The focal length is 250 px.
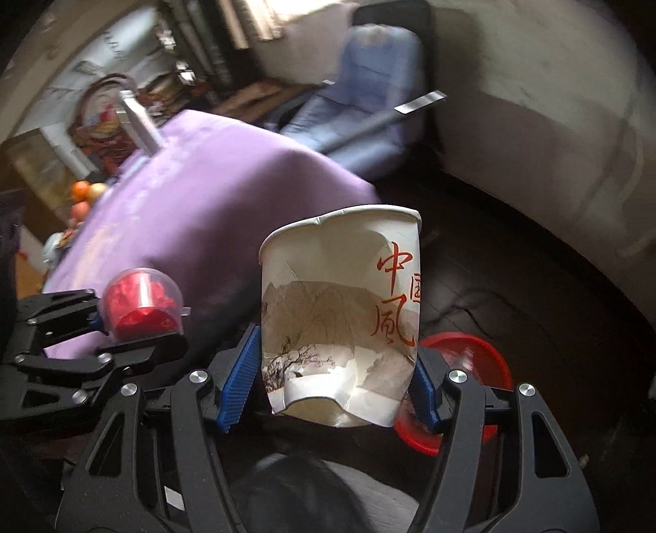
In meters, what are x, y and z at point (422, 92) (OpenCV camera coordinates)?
(0.216, -0.394, 0.462)

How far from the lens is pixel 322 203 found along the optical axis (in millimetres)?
202

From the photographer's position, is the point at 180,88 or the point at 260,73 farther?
the point at 180,88

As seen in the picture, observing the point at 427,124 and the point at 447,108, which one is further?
the point at 447,108

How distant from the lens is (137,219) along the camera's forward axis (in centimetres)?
25.6

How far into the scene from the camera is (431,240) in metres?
0.979

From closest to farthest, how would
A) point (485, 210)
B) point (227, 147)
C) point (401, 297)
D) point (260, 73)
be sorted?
point (401, 297)
point (227, 147)
point (485, 210)
point (260, 73)

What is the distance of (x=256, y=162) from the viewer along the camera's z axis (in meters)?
0.192

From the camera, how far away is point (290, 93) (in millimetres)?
1200

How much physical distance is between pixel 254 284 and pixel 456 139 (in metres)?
0.922

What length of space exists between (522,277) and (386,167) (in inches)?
27.17

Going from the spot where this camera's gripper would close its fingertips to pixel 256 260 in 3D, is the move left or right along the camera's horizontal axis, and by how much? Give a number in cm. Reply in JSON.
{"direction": "left", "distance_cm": 6.2}

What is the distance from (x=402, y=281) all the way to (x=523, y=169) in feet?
2.862

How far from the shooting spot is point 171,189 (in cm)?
24.9

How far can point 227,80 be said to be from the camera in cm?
148.0

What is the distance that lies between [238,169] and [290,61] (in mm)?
1481

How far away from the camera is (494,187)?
0.792 meters

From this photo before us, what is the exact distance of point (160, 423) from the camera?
58 mm

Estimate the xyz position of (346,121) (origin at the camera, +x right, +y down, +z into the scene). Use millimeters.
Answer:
(60, -485, 776)

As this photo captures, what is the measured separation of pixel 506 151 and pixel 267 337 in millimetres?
904

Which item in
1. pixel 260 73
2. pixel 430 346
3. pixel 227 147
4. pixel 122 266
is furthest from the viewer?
pixel 260 73

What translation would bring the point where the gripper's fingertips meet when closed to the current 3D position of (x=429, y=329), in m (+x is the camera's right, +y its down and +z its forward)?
(0.345, 0.196, 0.670)

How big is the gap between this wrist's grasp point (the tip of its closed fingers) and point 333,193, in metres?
0.117

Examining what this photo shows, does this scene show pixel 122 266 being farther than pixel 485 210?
No

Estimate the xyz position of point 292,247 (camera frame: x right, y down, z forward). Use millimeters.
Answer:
(-15, -6, 104)

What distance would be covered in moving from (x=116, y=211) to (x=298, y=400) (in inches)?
19.78

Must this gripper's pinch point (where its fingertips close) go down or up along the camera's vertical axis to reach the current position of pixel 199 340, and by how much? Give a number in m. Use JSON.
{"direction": "down", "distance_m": 0.041}
